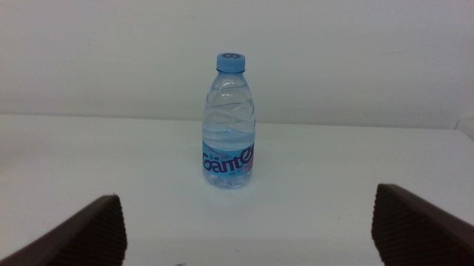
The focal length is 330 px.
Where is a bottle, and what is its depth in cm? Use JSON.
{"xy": [229, 120], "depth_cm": 38.9}
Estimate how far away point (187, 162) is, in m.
0.490
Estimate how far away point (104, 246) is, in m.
0.103
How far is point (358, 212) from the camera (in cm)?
41.9
